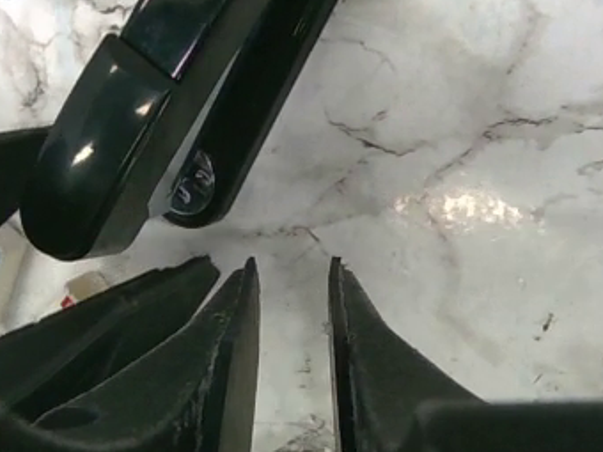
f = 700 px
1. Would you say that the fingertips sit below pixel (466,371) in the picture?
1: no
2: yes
1: no
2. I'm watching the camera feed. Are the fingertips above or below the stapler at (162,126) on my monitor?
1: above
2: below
2: below
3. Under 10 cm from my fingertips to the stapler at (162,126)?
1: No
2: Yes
2: Yes
